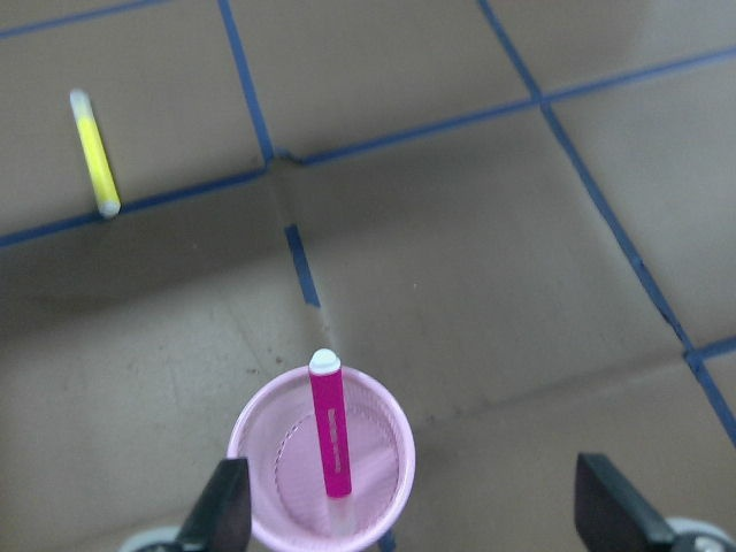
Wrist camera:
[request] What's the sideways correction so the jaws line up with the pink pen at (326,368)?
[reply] left by 34 millimeters
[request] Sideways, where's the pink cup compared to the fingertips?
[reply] left by 69 millimeters
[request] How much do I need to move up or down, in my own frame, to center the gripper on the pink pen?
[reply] up by 6 millimeters
